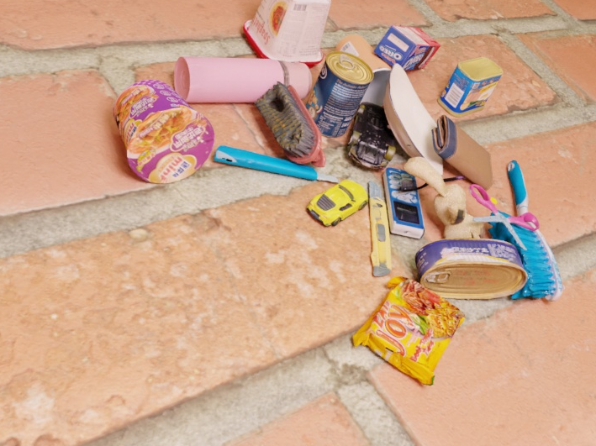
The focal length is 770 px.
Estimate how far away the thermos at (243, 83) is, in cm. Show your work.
Opposite edges: (173, 79), (311, 79)
Actual size parallel to the image plane: about 20.5 cm
Size in the image = 311 - 173 = 138 px
Depth = focal length * actual size / size in the image = 770 * 20.5 / 138 = 114.4 cm
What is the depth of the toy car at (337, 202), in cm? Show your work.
Opposite edges: (313, 217), (363, 186)
Actual size parallel to the image plane: about 8.0 cm
Size in the image = sqrt((363 - 313)^2 + (217 - 186)^2) = 59 px
Depth = focal length * actual size / size in the image = 770 * 8.0 / 59 = 104.4 cm
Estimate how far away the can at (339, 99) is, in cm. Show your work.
Opposite edges: (357, 57), (321, 134)
Actual size parallel to the image plane: about 12.8 cm
Size in the image = sqrt((357 - 321)^2 + (134 - 57)^2) = 85 px
Depth = focal length * actual size / size in the image = 770 * 12.8 / 85 = 116.0 cm
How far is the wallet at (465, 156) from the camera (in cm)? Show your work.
Opposite edges: (432, 130), (492, 183)
Actual size parallel to the image plane: about 12.7 cm
Size in the image = sqrt((492 - 432)^2 + (183 - 130)^2) = 80 px
Depth = focal length * actual size / size in the image = 770 * 12.7 / 80 = 122.2 cm
